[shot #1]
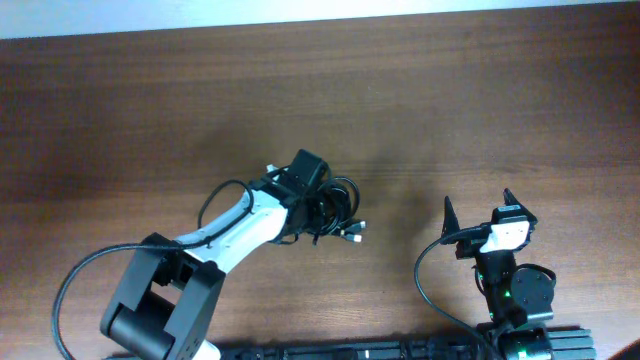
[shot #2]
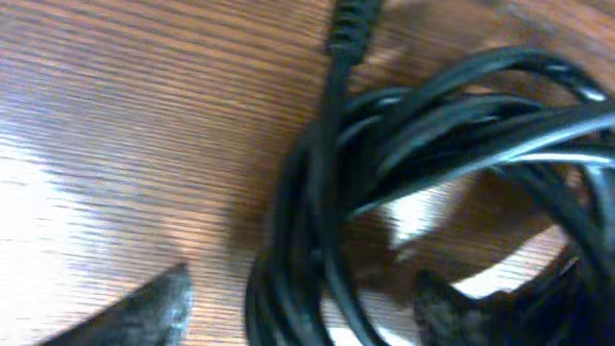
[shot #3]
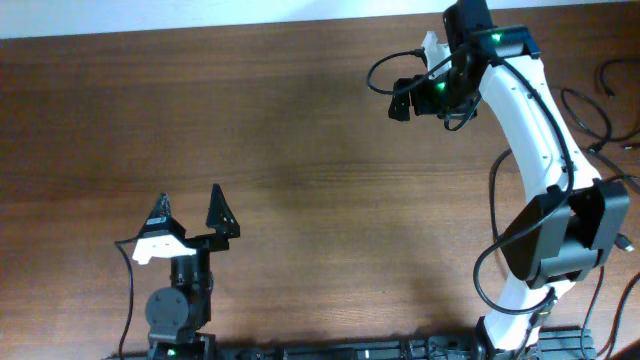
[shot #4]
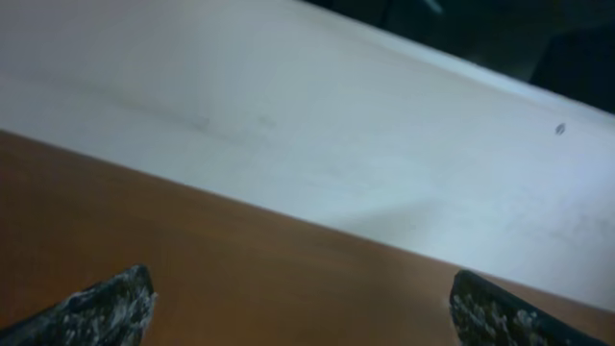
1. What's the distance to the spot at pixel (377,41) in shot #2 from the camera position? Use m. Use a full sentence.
The camera depth at the spot at pixel (377,41) in shot #2 is 0.085 m.
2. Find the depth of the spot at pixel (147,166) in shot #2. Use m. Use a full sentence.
Looking through the camera, the spot at pixel (147,166) in shot #2 is about 0.087 m away.
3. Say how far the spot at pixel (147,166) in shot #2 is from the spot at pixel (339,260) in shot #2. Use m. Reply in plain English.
Straight-line distance, the spot at pixel (147,166) in shot #2 to the spot at pixel (339,260) in shot #2: 0.060 m.
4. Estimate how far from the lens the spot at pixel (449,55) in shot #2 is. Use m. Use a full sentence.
The estimated depth of the spot at pixel (449,55) in shot #2 from the camera is 0.088 m.
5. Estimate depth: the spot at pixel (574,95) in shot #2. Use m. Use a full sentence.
In camera coordinates, the spot at pixel (574,95) in shot #2 has a depth of 0.089 m.
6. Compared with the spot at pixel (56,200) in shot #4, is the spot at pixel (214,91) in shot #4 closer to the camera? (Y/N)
N
